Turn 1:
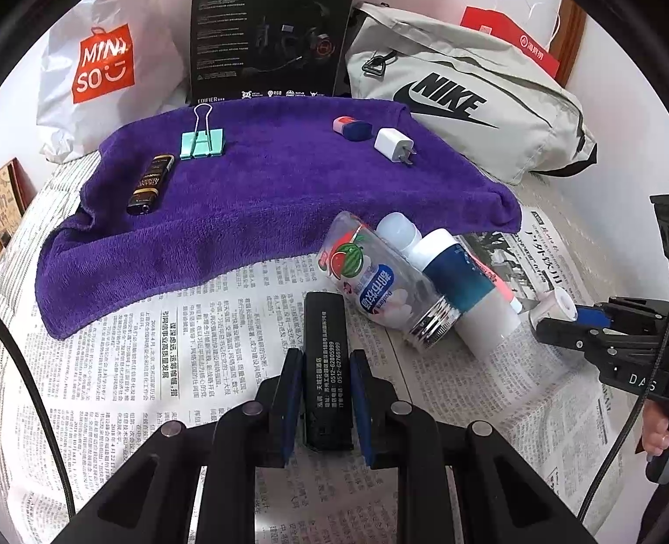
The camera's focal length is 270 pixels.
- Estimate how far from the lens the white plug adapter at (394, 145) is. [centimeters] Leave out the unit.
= 24.0
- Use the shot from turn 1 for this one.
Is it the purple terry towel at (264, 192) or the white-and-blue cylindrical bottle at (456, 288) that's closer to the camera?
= white-and-blue cylindrical bottle
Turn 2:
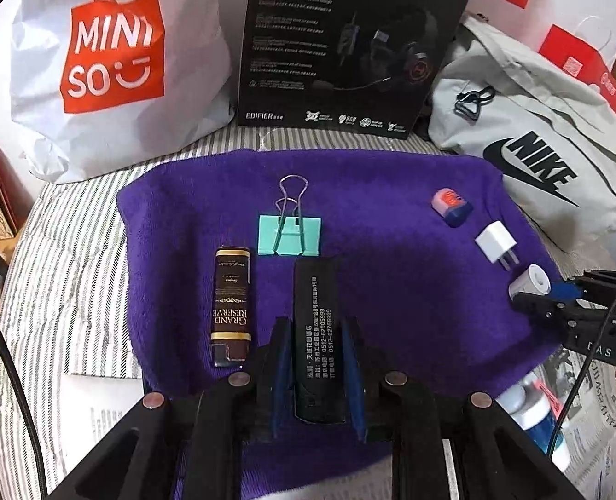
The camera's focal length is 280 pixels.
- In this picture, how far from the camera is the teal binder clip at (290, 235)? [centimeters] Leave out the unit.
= 18.9
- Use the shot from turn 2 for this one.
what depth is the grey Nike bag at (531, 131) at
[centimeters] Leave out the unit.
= 23.0
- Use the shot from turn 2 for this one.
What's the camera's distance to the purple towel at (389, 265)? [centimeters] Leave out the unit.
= 20.4
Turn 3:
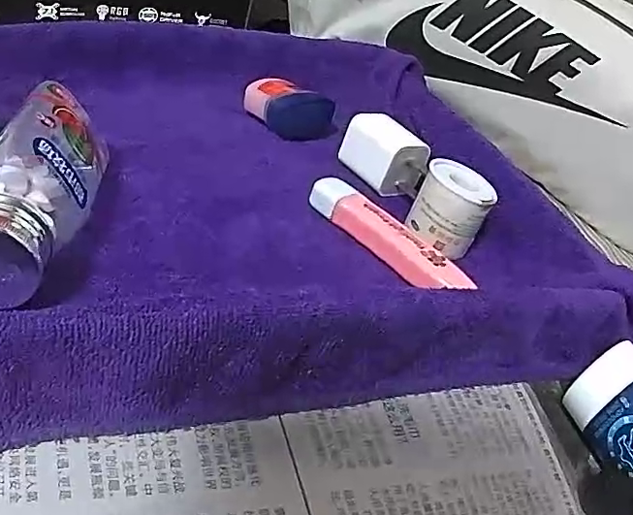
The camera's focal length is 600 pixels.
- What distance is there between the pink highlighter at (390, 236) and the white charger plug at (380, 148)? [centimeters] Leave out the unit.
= 5.3
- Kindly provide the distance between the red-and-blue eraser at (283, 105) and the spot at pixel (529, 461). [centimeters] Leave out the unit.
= 18.4
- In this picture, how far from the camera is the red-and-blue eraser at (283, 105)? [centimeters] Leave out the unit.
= 27.4
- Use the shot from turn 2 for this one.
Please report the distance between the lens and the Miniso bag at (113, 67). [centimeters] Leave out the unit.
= 12.5
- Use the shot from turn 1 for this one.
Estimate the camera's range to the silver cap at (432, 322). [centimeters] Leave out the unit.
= 12.0
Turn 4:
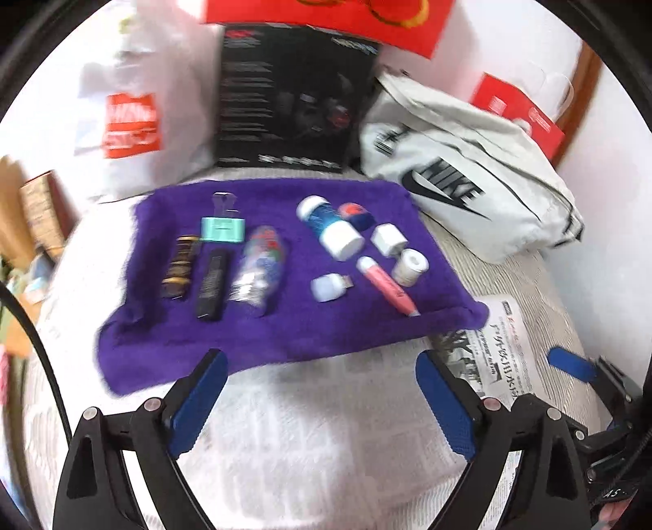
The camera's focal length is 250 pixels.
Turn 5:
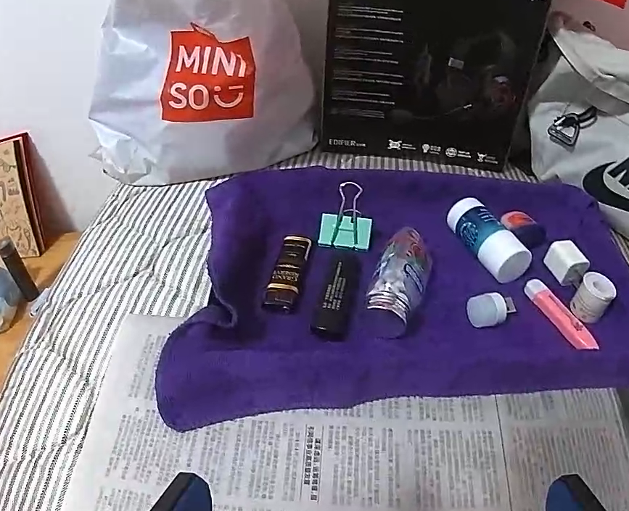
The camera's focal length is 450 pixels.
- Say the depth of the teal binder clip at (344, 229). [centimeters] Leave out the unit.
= 36.7
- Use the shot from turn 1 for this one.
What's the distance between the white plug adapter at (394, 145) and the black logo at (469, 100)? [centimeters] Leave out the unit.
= 15.8
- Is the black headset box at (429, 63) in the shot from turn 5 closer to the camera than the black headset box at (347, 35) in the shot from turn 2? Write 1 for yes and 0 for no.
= 0
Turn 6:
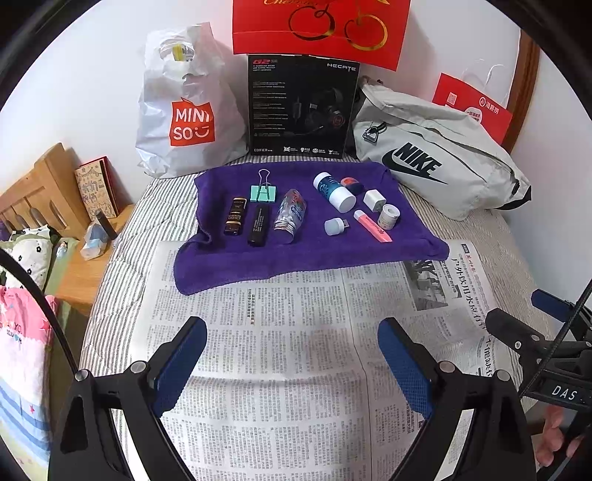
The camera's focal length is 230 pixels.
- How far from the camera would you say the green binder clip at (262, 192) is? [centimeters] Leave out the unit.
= 36.4
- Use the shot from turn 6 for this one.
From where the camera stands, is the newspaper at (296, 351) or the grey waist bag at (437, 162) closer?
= newspaper
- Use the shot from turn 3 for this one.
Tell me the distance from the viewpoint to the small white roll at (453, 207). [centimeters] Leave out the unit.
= 23.0
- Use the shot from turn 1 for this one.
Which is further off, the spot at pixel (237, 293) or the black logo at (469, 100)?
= black logo at (469, 100)
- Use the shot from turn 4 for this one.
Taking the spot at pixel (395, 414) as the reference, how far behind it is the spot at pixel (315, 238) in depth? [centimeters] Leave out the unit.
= 9.4
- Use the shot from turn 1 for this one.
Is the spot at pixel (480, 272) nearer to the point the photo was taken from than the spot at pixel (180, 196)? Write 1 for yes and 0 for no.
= 1
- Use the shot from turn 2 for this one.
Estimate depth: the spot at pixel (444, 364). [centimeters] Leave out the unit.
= 16.5
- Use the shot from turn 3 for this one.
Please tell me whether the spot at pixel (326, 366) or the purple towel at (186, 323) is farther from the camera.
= spot at pixel (326, 366)
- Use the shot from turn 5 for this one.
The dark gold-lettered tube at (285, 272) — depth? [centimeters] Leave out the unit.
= 33.6
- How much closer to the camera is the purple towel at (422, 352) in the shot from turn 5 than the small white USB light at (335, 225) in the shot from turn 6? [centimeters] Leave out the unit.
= 6.9
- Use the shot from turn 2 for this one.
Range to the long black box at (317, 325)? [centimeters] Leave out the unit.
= 11.7
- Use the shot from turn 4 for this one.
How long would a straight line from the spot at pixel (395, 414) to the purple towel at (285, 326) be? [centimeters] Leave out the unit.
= 12.6
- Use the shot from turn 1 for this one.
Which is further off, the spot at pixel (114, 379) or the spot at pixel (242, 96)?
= spot at pixel (242, 96)
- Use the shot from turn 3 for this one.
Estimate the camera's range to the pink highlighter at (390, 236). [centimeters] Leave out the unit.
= 22.1
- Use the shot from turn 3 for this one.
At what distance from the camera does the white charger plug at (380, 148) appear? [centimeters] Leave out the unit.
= 25.7
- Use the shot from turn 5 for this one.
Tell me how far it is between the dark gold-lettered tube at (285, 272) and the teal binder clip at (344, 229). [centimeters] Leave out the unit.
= 6.6
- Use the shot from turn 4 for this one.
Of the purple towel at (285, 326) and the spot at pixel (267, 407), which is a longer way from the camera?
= purple towel at (285, 326)
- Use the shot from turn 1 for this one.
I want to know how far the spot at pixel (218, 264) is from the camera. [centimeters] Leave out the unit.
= 14.0
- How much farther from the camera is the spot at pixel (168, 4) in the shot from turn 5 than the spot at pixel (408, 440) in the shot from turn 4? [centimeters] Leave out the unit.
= 14.0
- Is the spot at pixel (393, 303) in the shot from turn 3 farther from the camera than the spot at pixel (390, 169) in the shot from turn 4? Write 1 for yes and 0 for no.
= 0
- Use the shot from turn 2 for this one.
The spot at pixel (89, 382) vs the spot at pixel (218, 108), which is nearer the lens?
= spot at pixel (89, 382)
